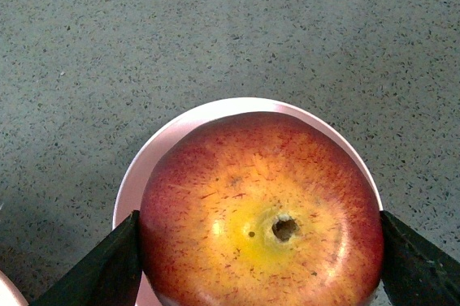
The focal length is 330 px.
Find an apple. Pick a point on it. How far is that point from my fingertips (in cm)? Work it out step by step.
Where the fingertips would meet: pixel (254, 223), depth ≈ 10.2 cm
Apple: pixel (262, 239), depth ≈ 7.6 cm
Ahead = object depth - fingertip depth = 7.6 - 10.2 = -2.6 cm
Right of the fingertips ≈ 0.0 cm
Down from the fingertips ≈ -0.1 cm
Straight-line distance = sqrt(ahead^2 + right^2 + down^2) = sqrt((-2.6)^2 + 0.0^2 + (-0.1)^2) = 2.6 cm
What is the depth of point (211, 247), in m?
0.076
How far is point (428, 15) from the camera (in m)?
0.237
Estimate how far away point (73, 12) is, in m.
0.259
